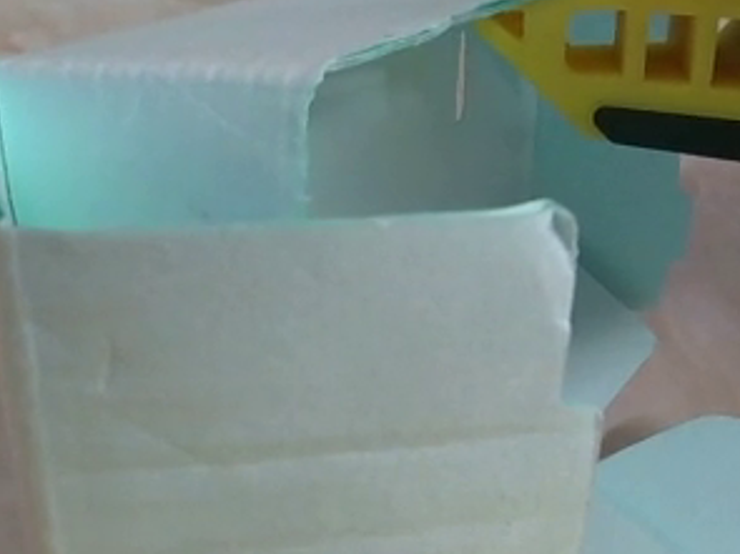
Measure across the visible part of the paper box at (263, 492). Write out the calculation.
True size ≈ 4.3 cm
Edge pixels: (34, 532), (598, 436)
Size in pixels = √((598 − 34)² + (532 − 436)²) = 572 px
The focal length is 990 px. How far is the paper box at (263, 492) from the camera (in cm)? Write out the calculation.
Distance = focal length × true size / size in pixels = 990 × 4.3 / 572 = 7.4 cm
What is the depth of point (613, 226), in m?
0.294
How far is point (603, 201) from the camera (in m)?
0.291
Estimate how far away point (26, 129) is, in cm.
9.6
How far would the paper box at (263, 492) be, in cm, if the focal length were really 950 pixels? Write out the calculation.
Distance = focal length × true size / size in pixels = 950 × 4.3 / 572 = 7.1 cm
